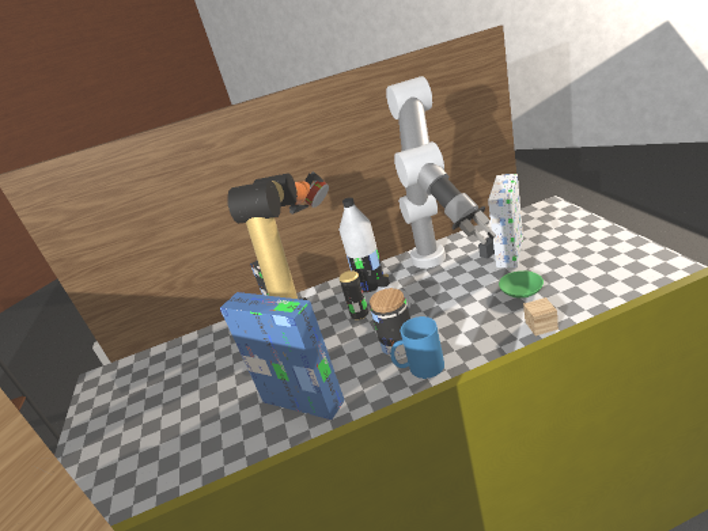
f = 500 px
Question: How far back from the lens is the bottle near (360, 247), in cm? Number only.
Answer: 135

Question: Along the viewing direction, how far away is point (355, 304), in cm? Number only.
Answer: 135

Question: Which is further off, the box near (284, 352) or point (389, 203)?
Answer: point (389, 203)

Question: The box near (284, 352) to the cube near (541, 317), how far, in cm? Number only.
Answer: 58

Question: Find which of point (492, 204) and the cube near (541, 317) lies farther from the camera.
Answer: point (492, 204)

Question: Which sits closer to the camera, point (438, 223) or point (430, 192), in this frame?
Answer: point (430, 192)

